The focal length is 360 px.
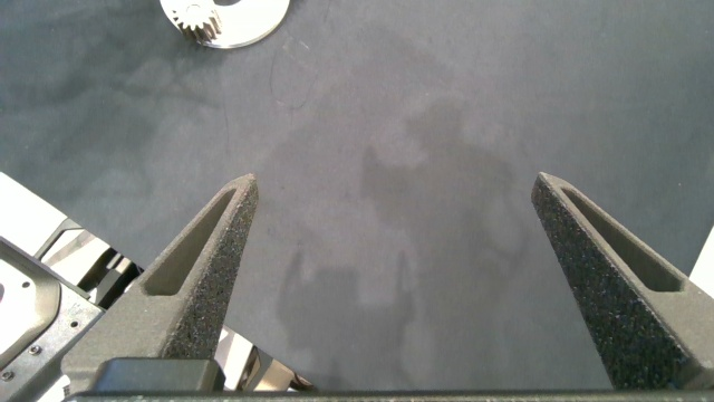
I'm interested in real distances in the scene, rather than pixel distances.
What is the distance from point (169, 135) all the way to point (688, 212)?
557mm

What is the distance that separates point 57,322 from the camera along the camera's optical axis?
37.2 cm

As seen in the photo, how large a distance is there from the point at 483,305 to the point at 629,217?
188 mm

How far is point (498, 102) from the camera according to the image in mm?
394

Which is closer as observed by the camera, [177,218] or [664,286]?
[664,286]

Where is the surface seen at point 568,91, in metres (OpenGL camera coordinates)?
(0.231, 0.123, -0.402)

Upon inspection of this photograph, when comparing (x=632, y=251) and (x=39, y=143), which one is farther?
(x=39, y=143)

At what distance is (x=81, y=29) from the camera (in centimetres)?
37.5

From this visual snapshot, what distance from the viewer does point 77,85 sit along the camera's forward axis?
0.366 metres

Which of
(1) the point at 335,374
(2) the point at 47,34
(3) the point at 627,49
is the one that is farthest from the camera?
(3) the point at 627,49

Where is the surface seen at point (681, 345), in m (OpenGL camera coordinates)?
(0.058, -0.026, -0.066)

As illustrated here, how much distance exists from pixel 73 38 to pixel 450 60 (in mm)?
398

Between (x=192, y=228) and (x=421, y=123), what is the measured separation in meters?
0.321

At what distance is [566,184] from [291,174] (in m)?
0.289

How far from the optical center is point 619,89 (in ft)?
1.334

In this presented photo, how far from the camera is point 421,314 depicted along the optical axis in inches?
14.07

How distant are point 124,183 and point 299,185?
0.172 metres

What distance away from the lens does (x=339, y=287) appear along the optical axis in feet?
1.168

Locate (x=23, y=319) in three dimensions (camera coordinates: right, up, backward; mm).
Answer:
(-335, -117, -358)

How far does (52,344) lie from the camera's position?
362 millimetres

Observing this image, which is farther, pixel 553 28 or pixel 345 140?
pixel 553 28

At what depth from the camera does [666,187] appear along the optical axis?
394mm

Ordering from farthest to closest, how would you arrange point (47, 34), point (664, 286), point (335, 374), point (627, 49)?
point (627, 49) > point (47, 34) > point (335, 374) > point (664, 286)
